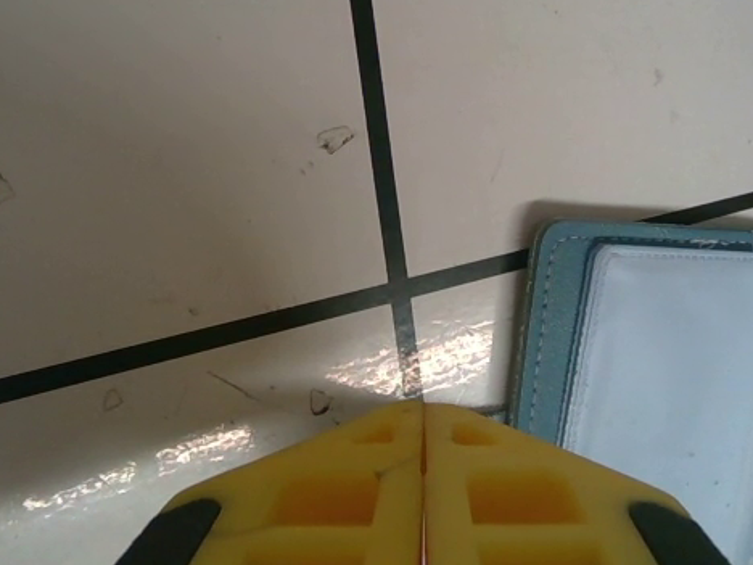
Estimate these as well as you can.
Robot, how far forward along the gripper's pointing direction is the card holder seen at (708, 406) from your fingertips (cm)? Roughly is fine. 4 cm
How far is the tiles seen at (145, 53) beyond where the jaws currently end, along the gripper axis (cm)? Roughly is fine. 3 cm
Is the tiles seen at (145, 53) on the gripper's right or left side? left
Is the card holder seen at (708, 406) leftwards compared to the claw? nope
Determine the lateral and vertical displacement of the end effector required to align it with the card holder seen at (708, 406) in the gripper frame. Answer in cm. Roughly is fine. right: 7 cm, then down: 4 cm
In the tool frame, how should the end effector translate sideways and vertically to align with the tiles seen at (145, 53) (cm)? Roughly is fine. left: 4 cm, then up: 5 cm
